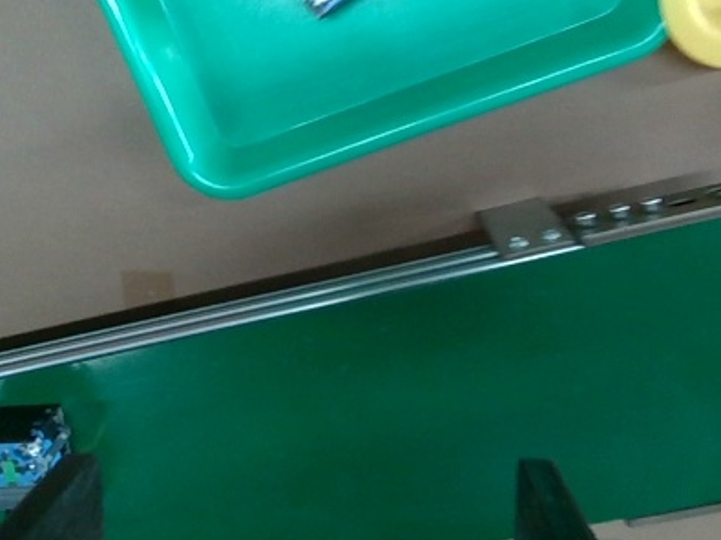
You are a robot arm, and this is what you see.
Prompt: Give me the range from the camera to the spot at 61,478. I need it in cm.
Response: 13.8cm

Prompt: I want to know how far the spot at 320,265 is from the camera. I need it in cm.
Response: 38.8cm

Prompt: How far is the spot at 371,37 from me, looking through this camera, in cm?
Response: 33.9cm

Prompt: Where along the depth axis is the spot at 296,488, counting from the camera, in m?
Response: 0.360m

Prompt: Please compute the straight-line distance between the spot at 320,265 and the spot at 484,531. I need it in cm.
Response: 16.1cm

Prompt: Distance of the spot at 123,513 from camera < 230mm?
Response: no

